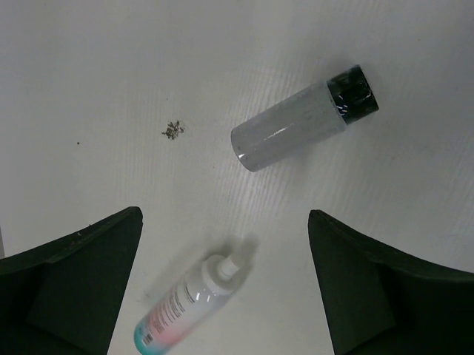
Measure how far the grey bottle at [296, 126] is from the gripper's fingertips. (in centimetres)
The fingertips are 7.3 centimetres from the grey bottle at [296, 126].
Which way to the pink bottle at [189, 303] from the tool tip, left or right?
Left, that's it.
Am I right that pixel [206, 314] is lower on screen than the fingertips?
Yes.
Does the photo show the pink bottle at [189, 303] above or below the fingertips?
The pink bottle at [189, 303] appears below the fingertips in the photo.
